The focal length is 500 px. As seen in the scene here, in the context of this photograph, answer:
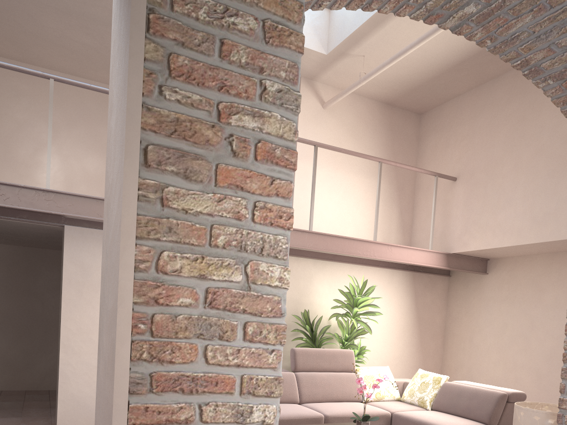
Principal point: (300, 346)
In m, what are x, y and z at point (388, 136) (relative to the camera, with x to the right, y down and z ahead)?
(1.21, -2.88, 6.90)

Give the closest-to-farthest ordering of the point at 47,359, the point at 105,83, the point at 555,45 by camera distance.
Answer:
the point at 555,45 < the point at 105,83 < the point at 47,359

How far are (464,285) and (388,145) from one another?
2227 mm

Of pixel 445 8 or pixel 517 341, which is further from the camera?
pixel 517 341

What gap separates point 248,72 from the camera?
1.30m

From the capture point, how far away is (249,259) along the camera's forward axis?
1.33 meters

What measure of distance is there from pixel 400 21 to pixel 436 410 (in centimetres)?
393

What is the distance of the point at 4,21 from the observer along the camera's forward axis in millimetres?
5415

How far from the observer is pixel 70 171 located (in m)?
6.66

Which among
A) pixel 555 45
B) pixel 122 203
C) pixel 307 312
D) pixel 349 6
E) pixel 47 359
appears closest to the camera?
pixel 122 203

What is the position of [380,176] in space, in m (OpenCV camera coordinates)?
(0.95, -2.01, 5.92)

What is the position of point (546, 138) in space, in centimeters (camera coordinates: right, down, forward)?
(261, -221, 533)

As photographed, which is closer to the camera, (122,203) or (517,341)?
(122,203)

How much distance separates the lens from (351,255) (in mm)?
5786

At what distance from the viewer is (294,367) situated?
17.5 feet

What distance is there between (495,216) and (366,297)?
1795 mm

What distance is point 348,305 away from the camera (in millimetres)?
5880

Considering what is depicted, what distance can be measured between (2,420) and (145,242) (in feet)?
16.3

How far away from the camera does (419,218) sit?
7.06 m

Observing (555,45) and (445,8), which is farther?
(555,45)

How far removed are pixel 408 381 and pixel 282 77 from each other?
5.10 meters

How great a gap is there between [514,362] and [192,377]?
5.93m

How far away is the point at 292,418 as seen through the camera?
456cm
